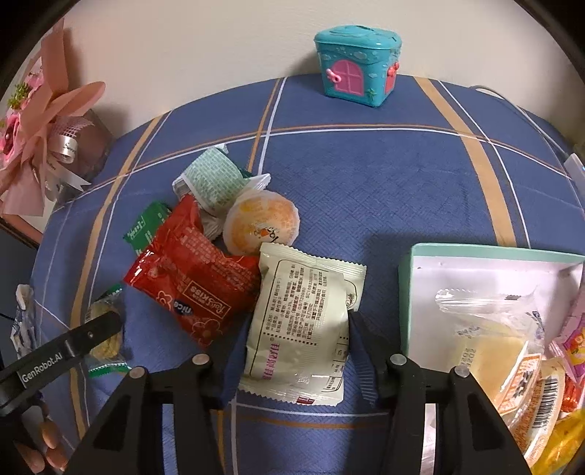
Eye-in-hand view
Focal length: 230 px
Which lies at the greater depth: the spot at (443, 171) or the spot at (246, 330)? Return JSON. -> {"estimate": "spot at (443, 171)"}
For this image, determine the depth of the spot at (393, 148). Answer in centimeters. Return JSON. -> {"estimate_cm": 16.3}
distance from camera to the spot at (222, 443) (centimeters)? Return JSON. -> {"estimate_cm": 10.6}
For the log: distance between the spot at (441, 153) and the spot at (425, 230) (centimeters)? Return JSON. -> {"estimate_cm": 8.7}
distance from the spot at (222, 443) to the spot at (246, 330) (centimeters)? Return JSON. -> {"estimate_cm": 9.4}
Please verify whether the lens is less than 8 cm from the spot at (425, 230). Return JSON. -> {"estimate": false}
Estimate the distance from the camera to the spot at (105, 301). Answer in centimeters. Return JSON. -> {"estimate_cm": 15.3}
